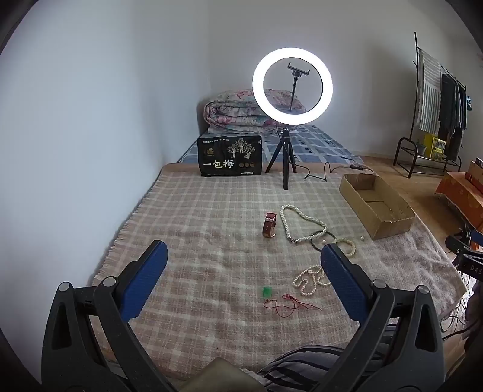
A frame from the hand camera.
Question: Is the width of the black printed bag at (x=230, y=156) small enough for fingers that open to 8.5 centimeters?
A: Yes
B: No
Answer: B

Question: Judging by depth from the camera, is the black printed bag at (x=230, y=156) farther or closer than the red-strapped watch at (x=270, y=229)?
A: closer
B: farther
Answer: B

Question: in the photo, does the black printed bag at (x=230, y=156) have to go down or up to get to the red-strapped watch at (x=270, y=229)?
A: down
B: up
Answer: A

